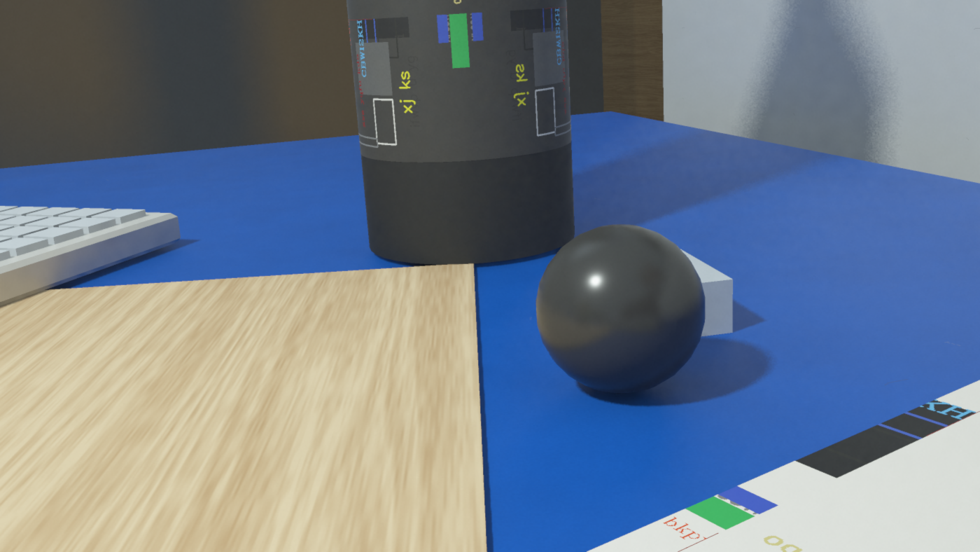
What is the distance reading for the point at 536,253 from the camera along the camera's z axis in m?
0.394

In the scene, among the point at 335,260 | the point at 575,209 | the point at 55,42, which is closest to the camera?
the point at 335,260

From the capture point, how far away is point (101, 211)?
0.449 metres

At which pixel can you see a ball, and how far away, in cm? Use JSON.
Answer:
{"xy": [620, 308], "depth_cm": 23.3}

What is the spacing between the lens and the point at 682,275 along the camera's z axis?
0.239 metres

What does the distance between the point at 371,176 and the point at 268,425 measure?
6.83 inches

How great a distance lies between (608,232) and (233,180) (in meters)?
0.441

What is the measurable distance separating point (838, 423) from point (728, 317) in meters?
0.068

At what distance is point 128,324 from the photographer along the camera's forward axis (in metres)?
0.334

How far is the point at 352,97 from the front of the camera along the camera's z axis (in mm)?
3462

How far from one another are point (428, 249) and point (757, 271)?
0.124 metres

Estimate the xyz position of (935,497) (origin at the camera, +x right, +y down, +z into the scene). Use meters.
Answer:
(0.059, 0.029, 0.133)

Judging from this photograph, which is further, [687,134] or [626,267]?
[687,134]

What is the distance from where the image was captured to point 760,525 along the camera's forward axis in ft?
0.421

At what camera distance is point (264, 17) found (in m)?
3.131

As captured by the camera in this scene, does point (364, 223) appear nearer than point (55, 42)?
Yes

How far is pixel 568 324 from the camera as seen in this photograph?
9.38 inches

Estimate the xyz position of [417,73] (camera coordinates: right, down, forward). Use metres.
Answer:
(-0.027, -0.075, 0.370)
